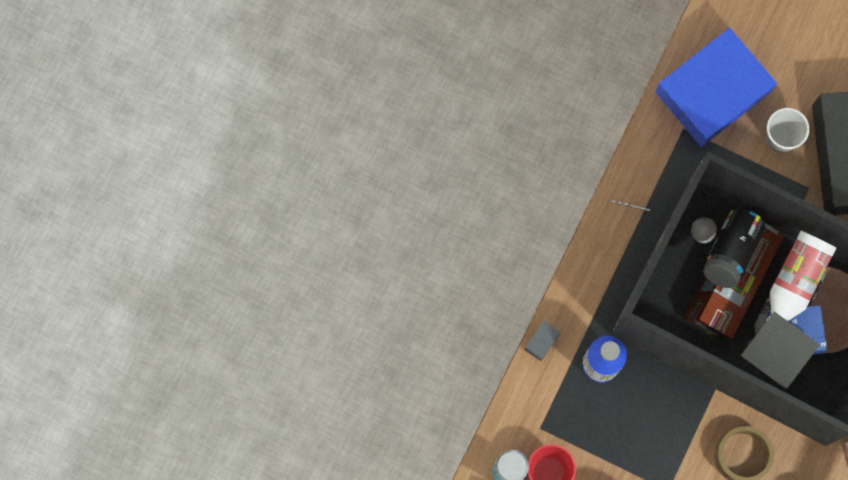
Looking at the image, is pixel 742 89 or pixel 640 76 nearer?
pixel 742 89

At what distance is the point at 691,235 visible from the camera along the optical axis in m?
3.66

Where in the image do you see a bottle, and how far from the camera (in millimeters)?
(800, 275), 3452 millimeters

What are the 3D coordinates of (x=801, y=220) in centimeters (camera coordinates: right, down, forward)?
(61.4, -3.2, 352.6)

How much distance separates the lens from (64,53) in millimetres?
4558

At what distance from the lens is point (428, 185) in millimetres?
4511

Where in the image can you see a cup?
(786, 130)

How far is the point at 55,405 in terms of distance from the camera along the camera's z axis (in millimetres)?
4426

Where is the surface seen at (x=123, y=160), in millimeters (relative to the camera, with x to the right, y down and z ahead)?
(-626, -166, 4517)

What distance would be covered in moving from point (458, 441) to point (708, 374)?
3.277 feet

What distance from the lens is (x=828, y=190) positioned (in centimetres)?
361.8

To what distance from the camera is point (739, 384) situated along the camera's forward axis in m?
3.46

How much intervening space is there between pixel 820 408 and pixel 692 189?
0.46 metres

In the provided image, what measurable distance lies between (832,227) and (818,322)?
15.8cm

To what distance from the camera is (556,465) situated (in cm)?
358.6

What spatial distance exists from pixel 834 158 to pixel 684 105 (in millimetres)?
263

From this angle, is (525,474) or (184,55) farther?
(184,55)

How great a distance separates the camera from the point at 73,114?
14.876 ft
